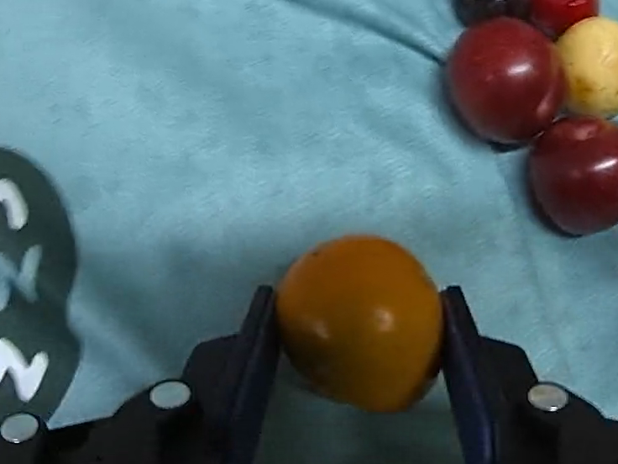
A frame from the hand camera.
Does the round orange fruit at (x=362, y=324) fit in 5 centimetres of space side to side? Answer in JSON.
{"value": true}

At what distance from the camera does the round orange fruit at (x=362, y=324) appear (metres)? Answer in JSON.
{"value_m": 0.099}

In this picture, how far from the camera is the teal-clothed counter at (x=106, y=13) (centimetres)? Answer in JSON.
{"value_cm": 16.4}

